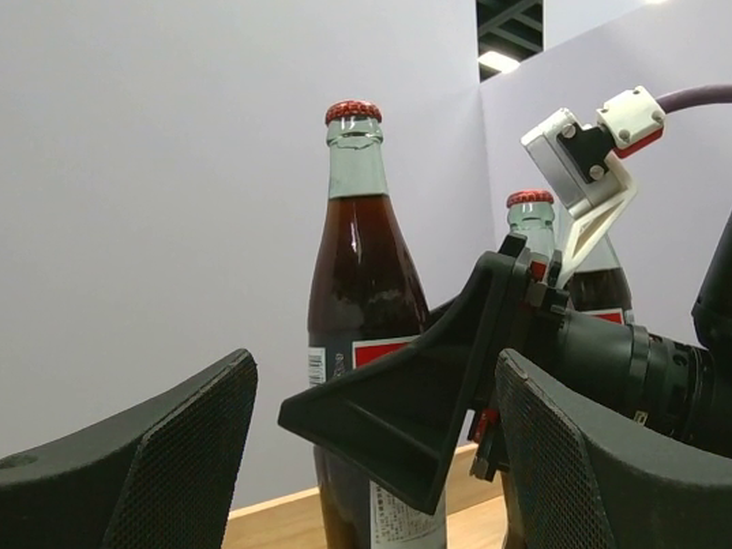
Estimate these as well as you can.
For point (333, 534) and point (149, 388), whose distance to the camera is larger? Answer: point (149, 388)
Is the separation between point (706, 57) and the camera under 90 cm? (yes/no) Answer: Yes
how far away is point (105, 307) from the camera in this shot
Use cm. Digits only. Answer: 47.6
